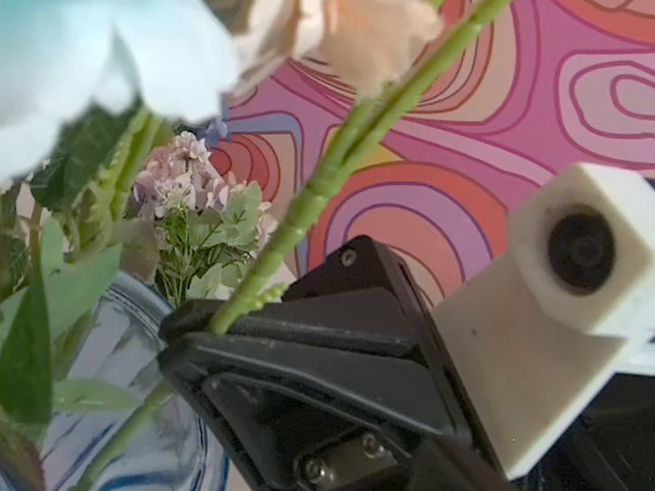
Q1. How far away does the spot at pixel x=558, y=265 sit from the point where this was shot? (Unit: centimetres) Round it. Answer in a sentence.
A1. The spot at pixel x=558, y=265 sits 19 centimeters from the camera.

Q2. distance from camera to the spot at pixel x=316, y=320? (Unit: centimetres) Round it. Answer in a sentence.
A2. The depth of the spot at pixel x=316, y=320 is 19 centimeters.

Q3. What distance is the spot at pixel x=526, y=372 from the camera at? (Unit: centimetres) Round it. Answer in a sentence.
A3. Looking through the camera, the spot at pixel x=526, y=372 is about 20 centimeters away.

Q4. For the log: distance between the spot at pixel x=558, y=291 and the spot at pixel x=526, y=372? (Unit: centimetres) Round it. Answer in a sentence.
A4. The distance of the spot at pixel x=558, y=291 from the spot at pixel x=526, y=372 is about 3 centimeters.

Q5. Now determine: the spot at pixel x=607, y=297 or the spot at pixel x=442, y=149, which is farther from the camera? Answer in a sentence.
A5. Of the spot at pixel x=607, y=297 and the spot at pixel x=442, y=149, the one sitting further away is the spot at pixel x=442, y=149.

